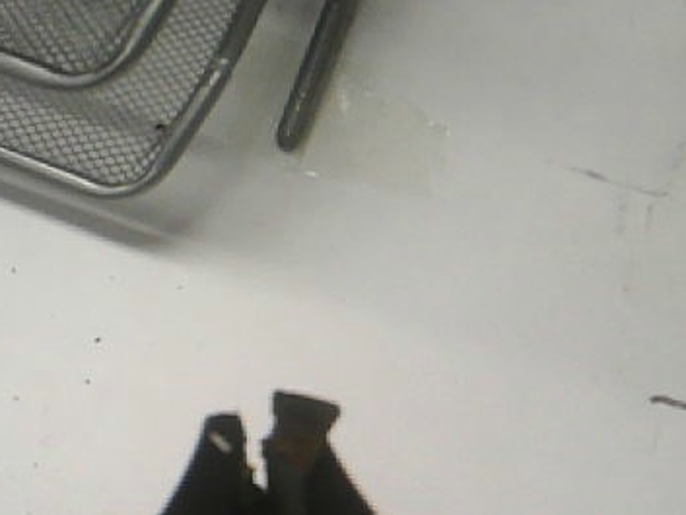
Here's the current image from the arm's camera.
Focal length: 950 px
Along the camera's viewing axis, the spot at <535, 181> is 0.349 m out.
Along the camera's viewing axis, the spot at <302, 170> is 0.348 m out.
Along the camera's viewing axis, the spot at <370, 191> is 0.346 m out.
